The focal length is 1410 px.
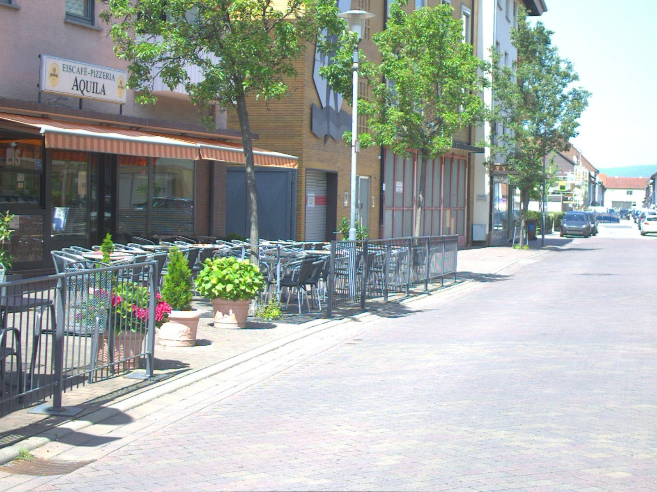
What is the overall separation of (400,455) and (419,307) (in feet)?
43.5

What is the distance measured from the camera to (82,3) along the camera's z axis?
83.2 feet

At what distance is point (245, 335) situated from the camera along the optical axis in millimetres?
15940

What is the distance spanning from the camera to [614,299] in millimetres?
23925

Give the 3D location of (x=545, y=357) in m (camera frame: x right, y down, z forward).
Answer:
(2.22, 1.13, 14.39)

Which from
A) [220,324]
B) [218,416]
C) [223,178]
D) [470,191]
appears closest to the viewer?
[218,416]

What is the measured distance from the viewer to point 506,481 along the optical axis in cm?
813

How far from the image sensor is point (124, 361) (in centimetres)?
1238

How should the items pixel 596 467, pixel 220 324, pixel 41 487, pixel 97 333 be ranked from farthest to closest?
pixel 220 324 > pixel 97 333 > pixel 596 467 > pixel 41 487

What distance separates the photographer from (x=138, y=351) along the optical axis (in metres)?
12.7

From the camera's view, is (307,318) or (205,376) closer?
(205,376)

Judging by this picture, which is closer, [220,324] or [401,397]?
[401,397]

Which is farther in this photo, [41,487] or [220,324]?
[220,324]

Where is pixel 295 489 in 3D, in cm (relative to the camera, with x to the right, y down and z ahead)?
(-18, 136, 789)

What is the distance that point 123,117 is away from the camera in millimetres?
24802

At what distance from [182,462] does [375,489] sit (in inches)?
60.1

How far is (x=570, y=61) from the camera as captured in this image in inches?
2104

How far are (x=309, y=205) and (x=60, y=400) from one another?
2586 centimetres

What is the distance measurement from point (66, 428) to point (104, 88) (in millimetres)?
15165

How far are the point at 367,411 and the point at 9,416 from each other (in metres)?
2.71

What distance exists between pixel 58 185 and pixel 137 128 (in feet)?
8.27

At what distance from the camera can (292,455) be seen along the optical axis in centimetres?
892

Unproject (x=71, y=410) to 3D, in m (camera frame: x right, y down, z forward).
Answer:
(-1.90, 1.21, 10.37)
